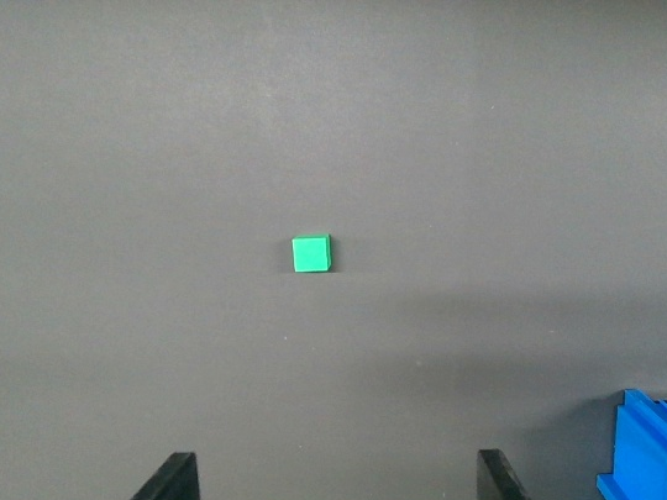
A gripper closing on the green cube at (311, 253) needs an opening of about 4.4 centimetres.
